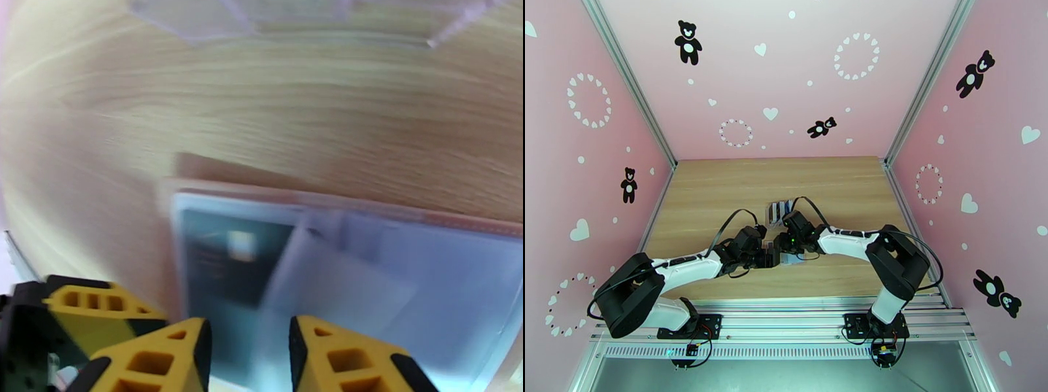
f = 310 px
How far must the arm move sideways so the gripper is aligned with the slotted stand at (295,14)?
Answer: Right: 1.4 centimeters.
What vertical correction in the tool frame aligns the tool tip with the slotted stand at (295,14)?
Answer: Up: 9.1 centimeters.
